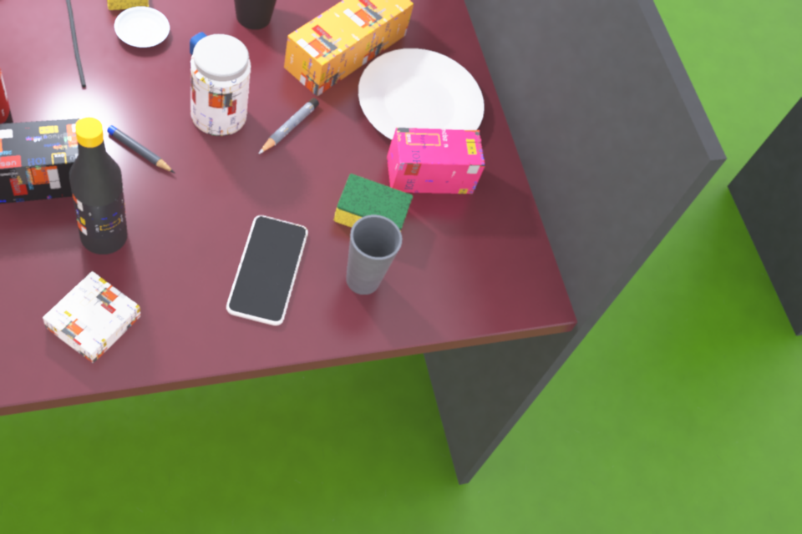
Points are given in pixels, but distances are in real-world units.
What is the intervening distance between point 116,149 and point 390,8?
1.501 ft

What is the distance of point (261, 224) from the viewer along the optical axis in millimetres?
1340

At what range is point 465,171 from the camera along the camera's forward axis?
1.388 meters

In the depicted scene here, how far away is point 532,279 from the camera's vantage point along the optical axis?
138.8 cm

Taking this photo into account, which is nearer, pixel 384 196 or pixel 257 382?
pixel 384 196

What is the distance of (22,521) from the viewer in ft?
5.850

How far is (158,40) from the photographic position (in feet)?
4.800

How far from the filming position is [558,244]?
1.396m

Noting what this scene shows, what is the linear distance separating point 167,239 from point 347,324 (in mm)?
264

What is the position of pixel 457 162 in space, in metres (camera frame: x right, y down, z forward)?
(0.078, -0.145, 1.373)

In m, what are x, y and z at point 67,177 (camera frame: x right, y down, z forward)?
(-0.429, -0.116, 1.277)

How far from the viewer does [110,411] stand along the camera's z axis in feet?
6.270

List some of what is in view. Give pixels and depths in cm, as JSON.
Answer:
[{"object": "sponge", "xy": [371, 202], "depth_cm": 135.4}, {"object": "plate", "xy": [419, 93], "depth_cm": 151.2}]

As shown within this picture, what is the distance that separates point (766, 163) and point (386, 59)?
3.908 ft

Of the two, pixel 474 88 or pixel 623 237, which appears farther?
pixel 474 88

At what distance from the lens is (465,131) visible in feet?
4.602

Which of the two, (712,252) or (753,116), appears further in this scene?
(753,116)
